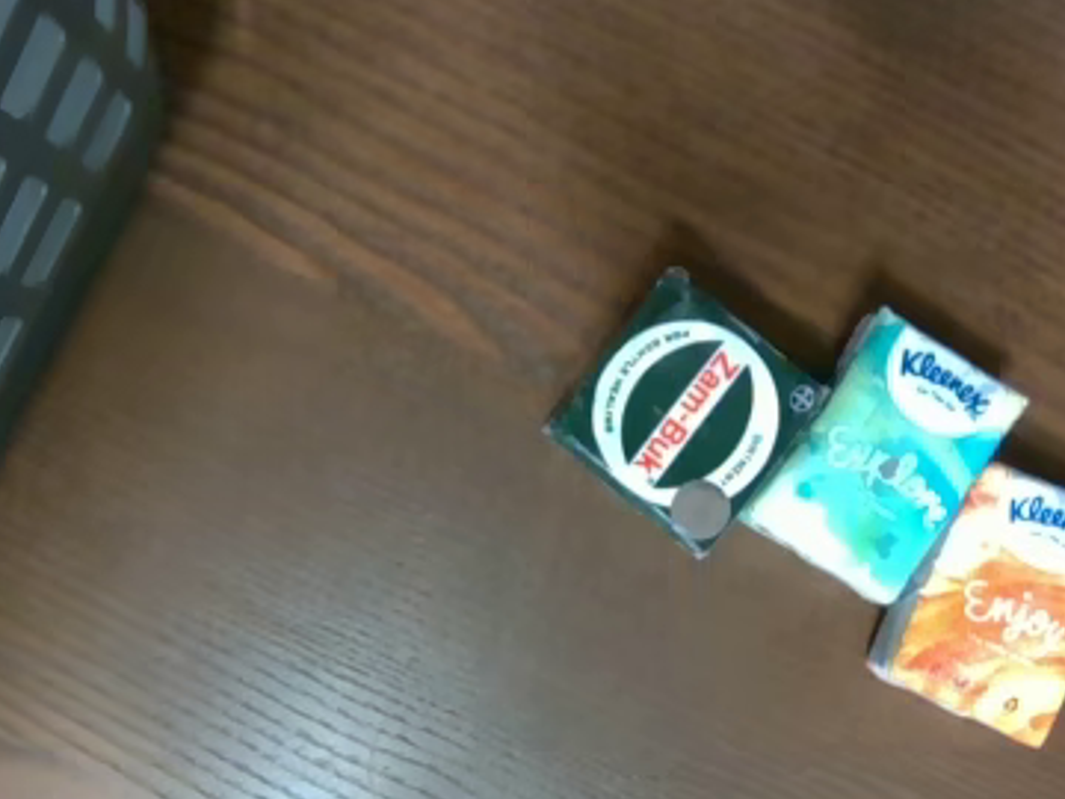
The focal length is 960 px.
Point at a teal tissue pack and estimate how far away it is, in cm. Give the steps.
Pixel: (859, 501)
Opposite edges: (816, 564), (951, 352)
Span in pixels = sqrt((951 - 816)**2 + (564 - 352)**2) = 251 px
Physical span ~ 7.3 cm
Depth = focal length * physical span / span in pixels = 960 * 7.3 / 251 = 27.9 cm
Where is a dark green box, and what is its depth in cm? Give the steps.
Pixel: (687, 412)
Opposite edges: (622, 490), (753, 332)
Span in pixels = sqrt((753 - 622)**2 + (490 - 332)**2) = 205 px
Physical span ~ 6.0 cm
Depth = focal length * physical span / span in pixels = 960 * 6.0 / 205 = 28.1 cm
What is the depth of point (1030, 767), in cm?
31.4
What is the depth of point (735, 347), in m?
0.283
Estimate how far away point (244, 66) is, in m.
0.305
